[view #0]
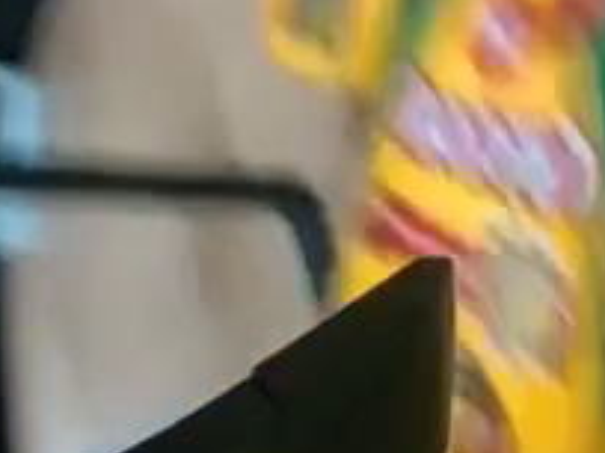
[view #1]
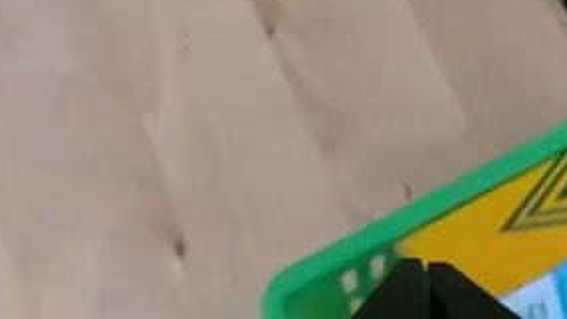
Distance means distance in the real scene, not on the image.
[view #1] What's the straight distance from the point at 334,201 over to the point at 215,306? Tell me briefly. approx 4 cm
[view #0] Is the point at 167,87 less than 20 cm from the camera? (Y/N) N
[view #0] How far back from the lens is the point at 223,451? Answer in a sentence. It's about 7 cm away.
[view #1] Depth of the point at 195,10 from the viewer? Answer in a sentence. It's 21 cm away.
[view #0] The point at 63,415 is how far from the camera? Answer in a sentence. It's 49 cm away.
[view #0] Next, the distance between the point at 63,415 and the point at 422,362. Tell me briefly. approx 43 cm
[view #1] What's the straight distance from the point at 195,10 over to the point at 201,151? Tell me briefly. About 5 cm apart.
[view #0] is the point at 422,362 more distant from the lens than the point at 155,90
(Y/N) N
